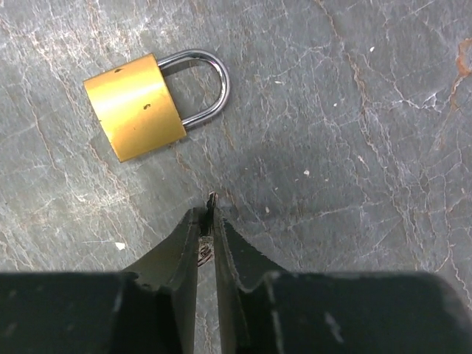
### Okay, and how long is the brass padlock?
5.7 cm

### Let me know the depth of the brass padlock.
13.1 cm

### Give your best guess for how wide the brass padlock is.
3.6 cm

